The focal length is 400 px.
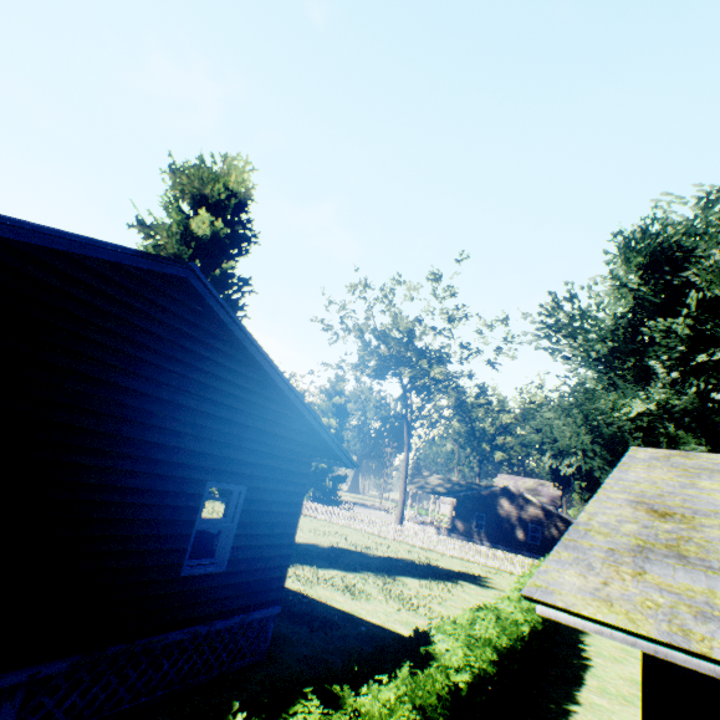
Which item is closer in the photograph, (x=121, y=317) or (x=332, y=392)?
(x=121, y=317)

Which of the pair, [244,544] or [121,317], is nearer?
[121,317]

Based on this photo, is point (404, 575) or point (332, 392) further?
point (332, 392)

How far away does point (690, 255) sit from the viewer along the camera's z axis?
1458 cm

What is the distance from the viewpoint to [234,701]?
3.65 meters

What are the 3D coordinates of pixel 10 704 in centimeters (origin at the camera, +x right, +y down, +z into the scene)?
(-425, 418, 464)

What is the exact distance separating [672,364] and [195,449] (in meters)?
15.5

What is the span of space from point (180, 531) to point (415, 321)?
27.3 m

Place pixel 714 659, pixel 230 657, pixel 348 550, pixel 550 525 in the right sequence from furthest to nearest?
pixel 550 525
pixel 348 550
pixel 230 657
pixel 714 659

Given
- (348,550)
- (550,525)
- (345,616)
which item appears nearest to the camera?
(345,616)

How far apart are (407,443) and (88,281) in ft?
110

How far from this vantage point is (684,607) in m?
2.67

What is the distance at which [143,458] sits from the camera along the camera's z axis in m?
6.06

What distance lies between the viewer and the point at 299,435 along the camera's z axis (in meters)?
9.38

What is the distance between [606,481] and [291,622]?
373 inches

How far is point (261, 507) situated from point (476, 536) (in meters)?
36.2

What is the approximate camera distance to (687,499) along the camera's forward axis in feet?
16.1

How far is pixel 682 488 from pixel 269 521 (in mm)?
7274

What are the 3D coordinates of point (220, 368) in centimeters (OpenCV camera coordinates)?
(-261, 17, 733)

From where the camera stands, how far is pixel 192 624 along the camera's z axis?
22.5 ft

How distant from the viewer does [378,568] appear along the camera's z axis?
2042cm

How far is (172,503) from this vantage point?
6.50 m

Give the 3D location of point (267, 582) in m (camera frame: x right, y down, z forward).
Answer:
(-2.04, 4.88, 8.55)
